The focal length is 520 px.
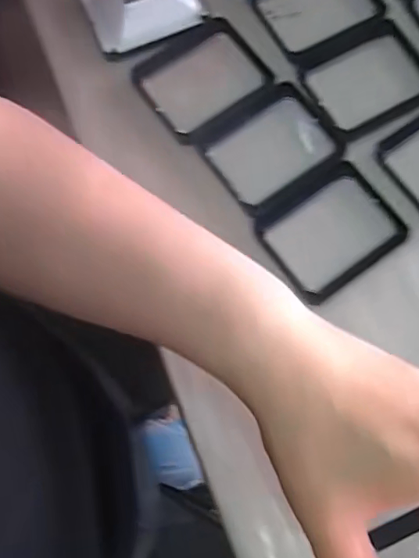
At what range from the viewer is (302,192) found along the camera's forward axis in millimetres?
338

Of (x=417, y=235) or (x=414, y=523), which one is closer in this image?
(x=414, y=523)

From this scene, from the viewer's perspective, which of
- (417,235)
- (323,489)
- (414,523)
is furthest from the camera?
(417,235)

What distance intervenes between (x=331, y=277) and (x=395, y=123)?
4.66 inches

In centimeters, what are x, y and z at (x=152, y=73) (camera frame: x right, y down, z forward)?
(-3.7, -13.9, 37.4)

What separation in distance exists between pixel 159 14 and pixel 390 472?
0.339m

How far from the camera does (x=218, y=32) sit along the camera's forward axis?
38.4 cm

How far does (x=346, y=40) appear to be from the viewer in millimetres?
378

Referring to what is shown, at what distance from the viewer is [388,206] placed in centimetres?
33.0

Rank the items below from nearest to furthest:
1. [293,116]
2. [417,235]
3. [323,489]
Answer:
[323,489], [417,235], [293,116]

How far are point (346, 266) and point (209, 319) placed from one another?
0.148 meters

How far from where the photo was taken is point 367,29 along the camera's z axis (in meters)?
0.378

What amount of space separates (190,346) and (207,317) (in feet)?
0.058

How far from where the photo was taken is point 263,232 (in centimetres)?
32.7

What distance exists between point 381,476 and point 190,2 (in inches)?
13.50

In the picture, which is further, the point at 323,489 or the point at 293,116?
the point at 293,116

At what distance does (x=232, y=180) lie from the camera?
344mm

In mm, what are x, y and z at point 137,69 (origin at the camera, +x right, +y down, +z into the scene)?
(-48, -142, 377)

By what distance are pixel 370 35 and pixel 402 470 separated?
0.317 m

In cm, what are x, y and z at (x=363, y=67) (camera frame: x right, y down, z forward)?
(10.8, -14.6, 36.9)

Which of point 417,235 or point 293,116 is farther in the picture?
point 293,116

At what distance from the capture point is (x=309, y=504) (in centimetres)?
18.6

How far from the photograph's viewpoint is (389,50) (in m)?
0.371
